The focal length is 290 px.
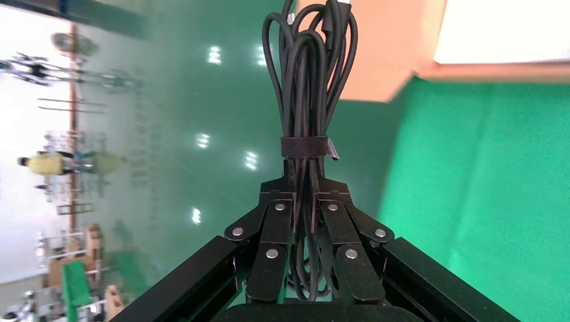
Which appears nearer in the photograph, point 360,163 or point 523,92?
point 523,92

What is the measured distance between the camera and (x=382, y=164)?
0.484 meters

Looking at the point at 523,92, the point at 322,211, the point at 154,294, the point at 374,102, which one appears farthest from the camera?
the point at 374,102

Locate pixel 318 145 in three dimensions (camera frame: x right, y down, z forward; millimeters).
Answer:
(16, -9, 144)

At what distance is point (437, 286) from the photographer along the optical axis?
0.276 ft

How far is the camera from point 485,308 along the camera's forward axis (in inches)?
3.01

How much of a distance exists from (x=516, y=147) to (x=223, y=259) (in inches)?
15.52

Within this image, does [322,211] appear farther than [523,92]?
No

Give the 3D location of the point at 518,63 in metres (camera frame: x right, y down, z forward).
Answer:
(0.277, -0.121, 0.345)

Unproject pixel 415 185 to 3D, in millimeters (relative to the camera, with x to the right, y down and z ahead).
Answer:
(199, 32, 449)

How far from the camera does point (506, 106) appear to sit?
35.5cm

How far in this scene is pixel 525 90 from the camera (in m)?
0.341

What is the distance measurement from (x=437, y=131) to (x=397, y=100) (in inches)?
3.11

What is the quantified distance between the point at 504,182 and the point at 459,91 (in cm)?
13.2

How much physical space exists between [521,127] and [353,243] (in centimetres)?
36.2

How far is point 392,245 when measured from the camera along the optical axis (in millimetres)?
103

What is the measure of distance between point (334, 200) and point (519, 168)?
337 millimetres

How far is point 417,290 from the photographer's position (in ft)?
0.296

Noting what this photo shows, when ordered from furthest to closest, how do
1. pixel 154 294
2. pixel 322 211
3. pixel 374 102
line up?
1. pixel 374 102
2. pixel 322 211
3. pixel 154 294

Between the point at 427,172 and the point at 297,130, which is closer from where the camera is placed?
the point at 297,130

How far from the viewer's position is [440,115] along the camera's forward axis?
416 mm

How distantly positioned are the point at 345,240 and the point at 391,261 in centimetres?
1.7

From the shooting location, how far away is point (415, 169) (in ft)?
1.467
